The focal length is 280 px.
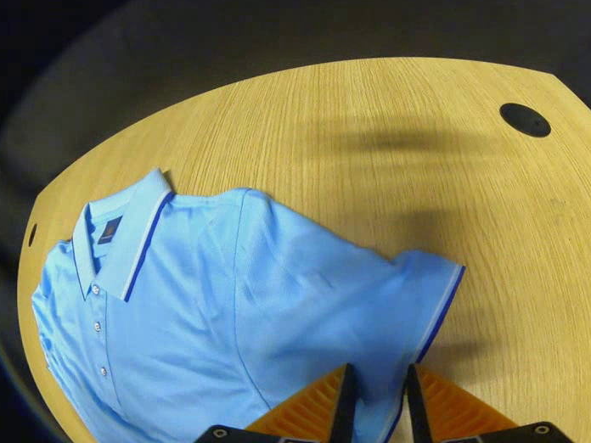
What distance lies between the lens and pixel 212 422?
0.126 meters

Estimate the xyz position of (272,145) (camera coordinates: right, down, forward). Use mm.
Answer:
(-21, -68, 210)

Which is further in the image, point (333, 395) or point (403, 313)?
point (403, 313)

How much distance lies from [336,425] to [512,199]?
0.587 feet

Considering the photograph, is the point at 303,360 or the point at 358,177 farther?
the point at 358,177

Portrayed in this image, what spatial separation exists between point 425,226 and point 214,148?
0.191 m

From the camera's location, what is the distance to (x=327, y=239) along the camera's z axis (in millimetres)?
161

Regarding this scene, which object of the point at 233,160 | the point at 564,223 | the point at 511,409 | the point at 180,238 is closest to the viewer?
the point at 511,409

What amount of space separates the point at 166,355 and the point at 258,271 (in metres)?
0.101

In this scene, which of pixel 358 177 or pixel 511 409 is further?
pixel 358 177

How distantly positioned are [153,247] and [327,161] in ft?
0.500

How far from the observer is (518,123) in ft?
0.529

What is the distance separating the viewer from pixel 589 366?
0.218ft

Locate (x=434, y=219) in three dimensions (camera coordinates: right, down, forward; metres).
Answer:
(0.081, -0.003, 0.146)

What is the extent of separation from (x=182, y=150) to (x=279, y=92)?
113 millimetres

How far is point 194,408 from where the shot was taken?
0.134m

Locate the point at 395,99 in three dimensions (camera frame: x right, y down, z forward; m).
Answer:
(0.077, -0.123, 0.204)

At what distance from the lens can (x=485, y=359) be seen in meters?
0.100

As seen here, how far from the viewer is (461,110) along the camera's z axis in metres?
0.182

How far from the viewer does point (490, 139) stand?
0.531 feet

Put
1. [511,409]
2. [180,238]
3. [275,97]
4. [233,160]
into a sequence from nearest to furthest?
[511,409]
[180,238]
[233,160]
[275,97]

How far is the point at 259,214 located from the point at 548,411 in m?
0.236

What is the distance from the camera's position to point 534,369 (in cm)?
8.5
